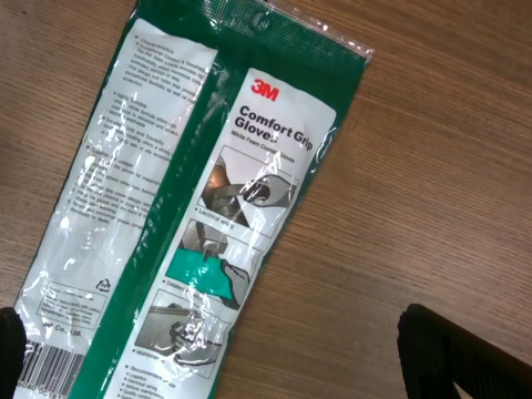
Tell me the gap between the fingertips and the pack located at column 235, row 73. 15.5 centimetres
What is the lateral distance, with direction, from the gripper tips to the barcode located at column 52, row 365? 9.6 centimetres to the left
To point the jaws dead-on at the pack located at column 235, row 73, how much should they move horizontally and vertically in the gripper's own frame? 1.3 centimetres to the right; 4.6 centimetres up
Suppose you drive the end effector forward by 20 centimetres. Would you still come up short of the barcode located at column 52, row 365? no
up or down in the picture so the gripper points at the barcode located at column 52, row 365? down
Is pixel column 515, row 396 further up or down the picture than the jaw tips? down
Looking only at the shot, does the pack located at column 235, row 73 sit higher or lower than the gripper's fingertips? higher
